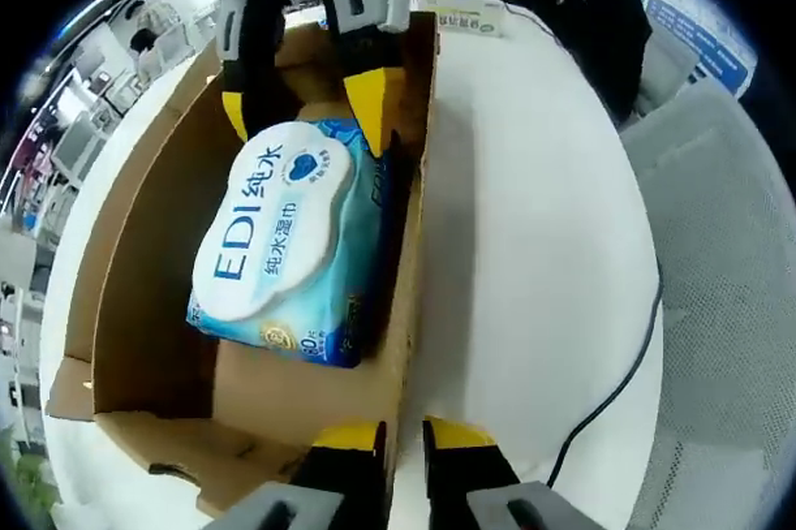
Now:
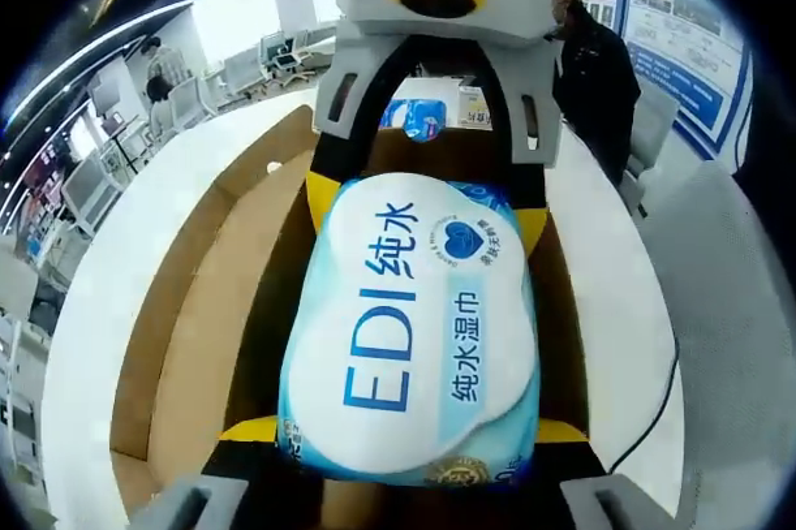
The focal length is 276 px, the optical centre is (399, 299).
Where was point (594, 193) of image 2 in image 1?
[568, 94]
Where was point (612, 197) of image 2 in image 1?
[592, 102]
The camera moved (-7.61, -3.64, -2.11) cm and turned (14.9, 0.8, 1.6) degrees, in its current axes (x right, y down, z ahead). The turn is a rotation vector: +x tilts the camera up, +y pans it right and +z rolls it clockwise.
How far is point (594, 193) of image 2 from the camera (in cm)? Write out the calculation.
In image 1: (568, 94)
Lens distortion: too large to triangulate
Estimated depth ~ 27.5 cm
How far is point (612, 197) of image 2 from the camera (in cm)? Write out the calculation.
In image 1: (592, 102)
Lens distortion: too large to triangulate
Estimated depth ~ 27.2 cm
